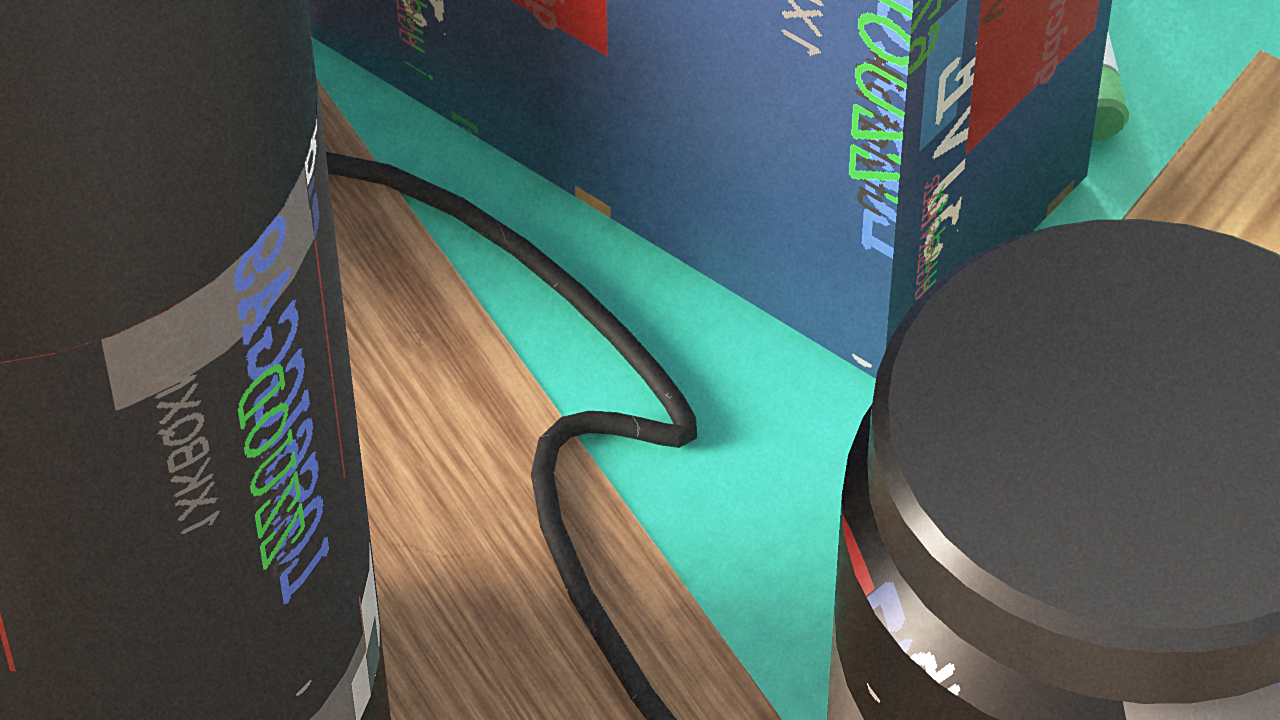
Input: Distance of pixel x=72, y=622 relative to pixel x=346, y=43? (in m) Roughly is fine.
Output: about 0.22m
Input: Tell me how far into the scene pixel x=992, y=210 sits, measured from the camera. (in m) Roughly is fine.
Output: about 0.56m
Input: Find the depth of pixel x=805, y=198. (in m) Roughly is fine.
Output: about 0.54m
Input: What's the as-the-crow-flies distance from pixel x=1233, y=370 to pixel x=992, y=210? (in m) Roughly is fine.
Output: about 0.14m
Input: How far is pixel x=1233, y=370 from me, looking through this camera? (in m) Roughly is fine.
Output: about 0.42m
